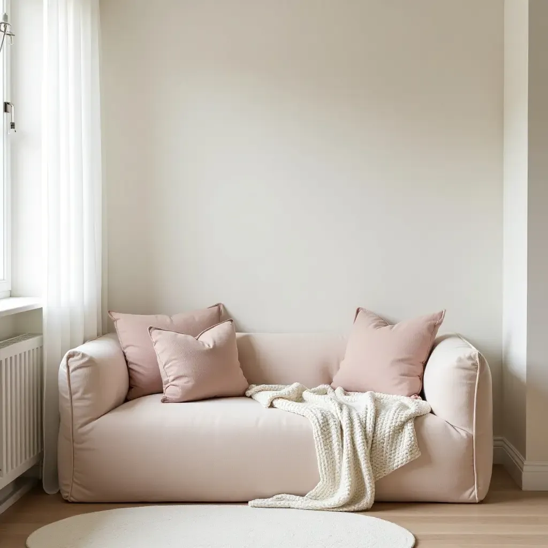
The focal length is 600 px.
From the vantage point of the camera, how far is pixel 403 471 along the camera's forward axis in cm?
257

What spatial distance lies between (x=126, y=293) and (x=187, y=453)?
1.15 m

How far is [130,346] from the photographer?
9.93ft

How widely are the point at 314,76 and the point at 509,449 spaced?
2253 mm

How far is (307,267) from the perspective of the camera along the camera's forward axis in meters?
3.38

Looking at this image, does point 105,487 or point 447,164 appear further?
point 447,164

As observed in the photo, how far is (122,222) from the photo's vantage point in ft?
11.2

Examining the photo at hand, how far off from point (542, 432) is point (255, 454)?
140 cm

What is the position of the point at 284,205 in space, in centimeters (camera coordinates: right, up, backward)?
(6, 39, -337)

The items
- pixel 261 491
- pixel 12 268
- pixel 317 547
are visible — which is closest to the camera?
pixel 317 547

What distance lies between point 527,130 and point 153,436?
2.24 m

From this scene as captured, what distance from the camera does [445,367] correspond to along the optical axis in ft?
8.73

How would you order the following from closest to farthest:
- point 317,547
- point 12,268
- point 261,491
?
point 317,547
point 261,491
point 12,268

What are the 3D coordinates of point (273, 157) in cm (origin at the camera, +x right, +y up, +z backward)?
(0, 65, -336)

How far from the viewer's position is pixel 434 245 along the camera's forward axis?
11.0 feet

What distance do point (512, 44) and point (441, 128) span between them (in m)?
0.54

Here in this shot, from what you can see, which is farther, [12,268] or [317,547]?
[12,268]

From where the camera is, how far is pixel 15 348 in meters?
2.55

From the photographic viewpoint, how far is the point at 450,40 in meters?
3.32

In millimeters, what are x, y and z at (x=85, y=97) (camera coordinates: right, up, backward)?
(-965, 905, -3084)

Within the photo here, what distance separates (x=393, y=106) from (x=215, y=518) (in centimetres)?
230

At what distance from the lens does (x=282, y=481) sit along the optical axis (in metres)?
2.56

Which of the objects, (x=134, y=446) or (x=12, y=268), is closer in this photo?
(x=134, y=446)
